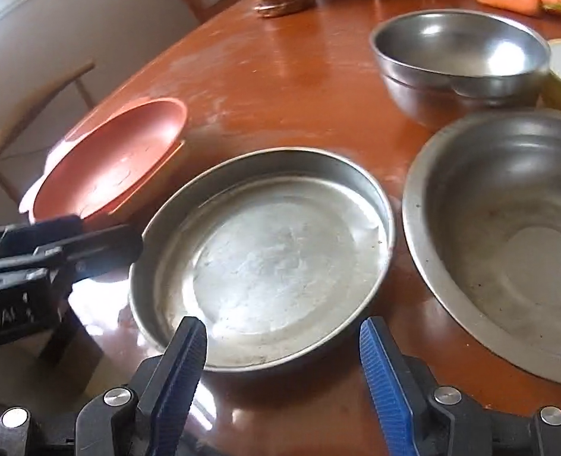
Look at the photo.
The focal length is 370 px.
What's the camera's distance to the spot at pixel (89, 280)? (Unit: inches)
Around 9.1in
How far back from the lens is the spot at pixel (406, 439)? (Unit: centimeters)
Around 6.8cm
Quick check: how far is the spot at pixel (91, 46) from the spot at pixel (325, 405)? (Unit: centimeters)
Around 130.1cm
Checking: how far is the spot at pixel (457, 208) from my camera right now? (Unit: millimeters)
Around 163mm
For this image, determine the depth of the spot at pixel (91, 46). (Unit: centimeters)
Around 101.9cm
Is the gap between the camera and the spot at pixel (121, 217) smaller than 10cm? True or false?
False
